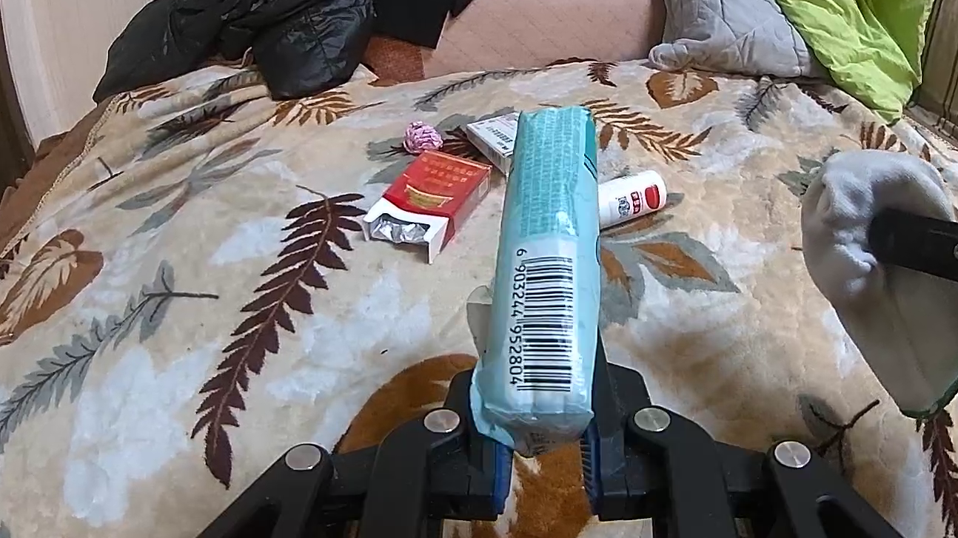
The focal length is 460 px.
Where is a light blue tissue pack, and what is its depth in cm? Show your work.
Position in the image: (550, 262)
Edges: (494, 276), (600, 283)
Apparent span = sqrt((600 - 494)**2 + (283 - 276)**2) = 106 px
Real span ~ 2.0 cm
Depth = focal length * real span / apparent span = 460 * 2.0 / 106 = 8.7 cm
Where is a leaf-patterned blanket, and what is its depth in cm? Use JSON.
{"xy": [180, 314], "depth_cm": 20.0}
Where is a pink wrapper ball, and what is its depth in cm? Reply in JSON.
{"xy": [422, 138], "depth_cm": 38.1}
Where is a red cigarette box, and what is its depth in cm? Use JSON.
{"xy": [431, 195], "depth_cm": 30.2}
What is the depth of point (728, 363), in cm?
21.0
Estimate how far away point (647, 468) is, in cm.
7.0
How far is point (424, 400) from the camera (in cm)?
19.0
